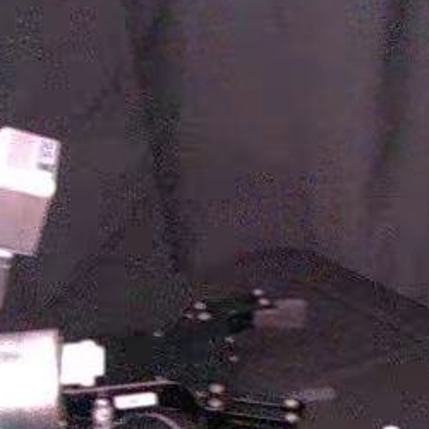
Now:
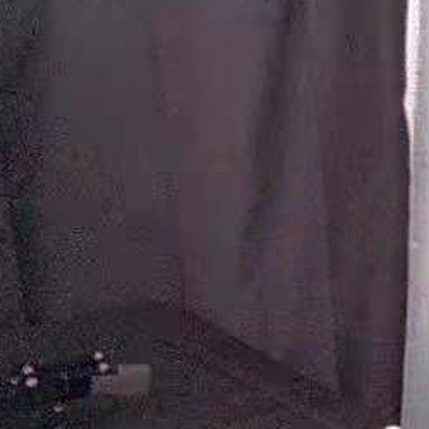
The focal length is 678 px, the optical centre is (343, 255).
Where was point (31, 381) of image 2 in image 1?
[204, 315]
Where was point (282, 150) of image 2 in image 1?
[403, 91]
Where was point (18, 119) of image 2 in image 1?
[158, 79]
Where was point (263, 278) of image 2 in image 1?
[389, 219]
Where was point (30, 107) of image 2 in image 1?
[168, 66]
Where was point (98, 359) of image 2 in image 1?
[258, 295]
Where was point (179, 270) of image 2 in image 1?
[309, 214]
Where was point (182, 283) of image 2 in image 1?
[312, 227]
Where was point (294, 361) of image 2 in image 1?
[421, 297]
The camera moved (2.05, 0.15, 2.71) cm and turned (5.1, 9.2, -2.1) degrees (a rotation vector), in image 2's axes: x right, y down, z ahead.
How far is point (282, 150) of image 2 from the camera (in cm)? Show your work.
In image 1: (403, 91)
Lens distortion: small
Corrected for the turn = (403, 91) rotated by (-5.1, -9.2, 2.1) degrees = (299, 154)
Shift in x = 299 - 282 = 17 px
Pixels from centre = 299 - 343 = -44 px
Depth = (focal length · move right - pixels from centre · move ahead) / shift = (678 · 2.05 - (-44) · 2.71) / 17 = (1389.9 - (-119.24)) / 17 = 1509.14 / 17 = 88.8 cm
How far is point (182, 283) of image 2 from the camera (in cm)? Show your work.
In image 1: (312, 227)
Lens distortion: small
Corrected for the turn = (312, 227) rotated by (-5.1, -9.2, 2.1) degrees = (201, 284)
Shift in x = 201 - 182 = 19 px
Pixels from centre = 201 - 343 = -142 px
Depth = (focal length · move right - pixels from centre · move ahead) / shift = (678 · 2.05 - (-142) · 2.71) / 19 = (1389.9 - (-384.82)) / 19 = 1774.72 / 19 = 93.4 cm
